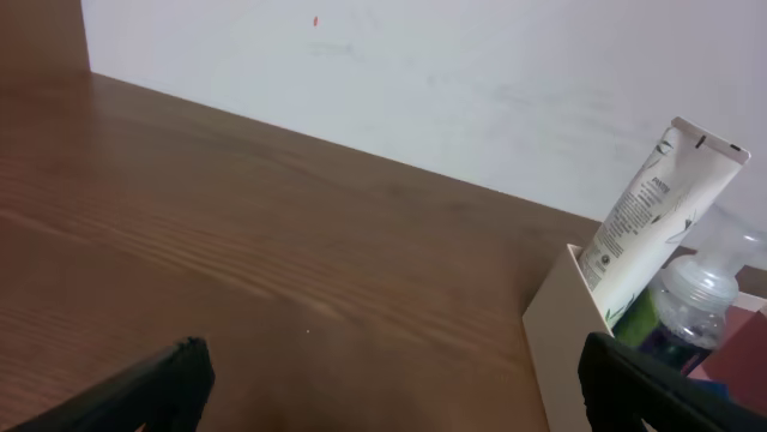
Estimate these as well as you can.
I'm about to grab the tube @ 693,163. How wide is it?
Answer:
About 4.8 cm.
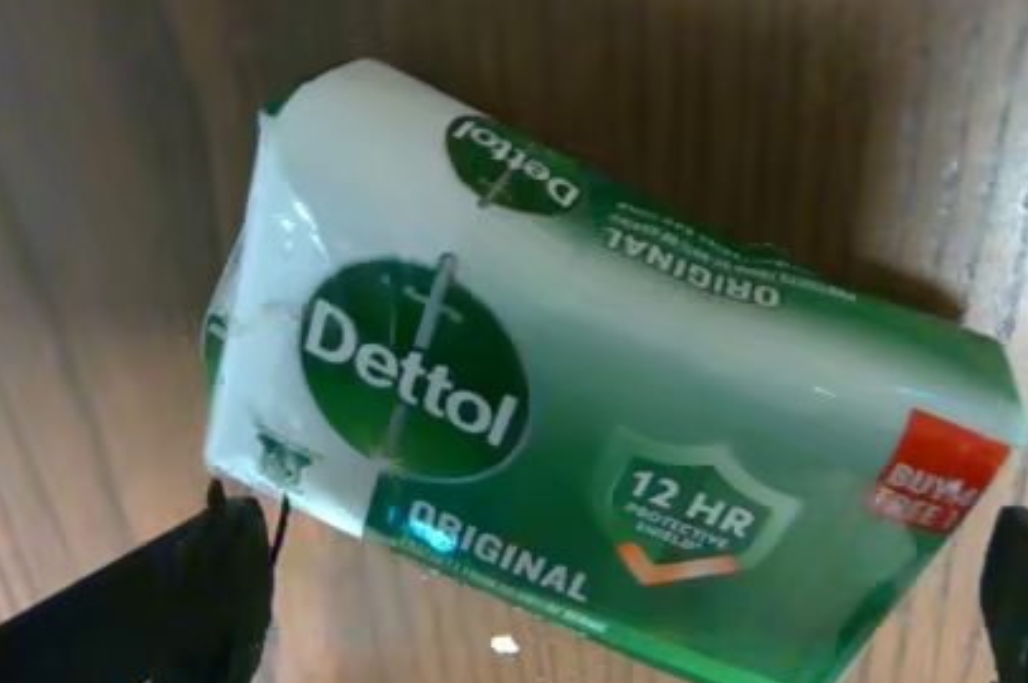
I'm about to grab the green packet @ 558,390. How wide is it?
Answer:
About 4.8 cm.
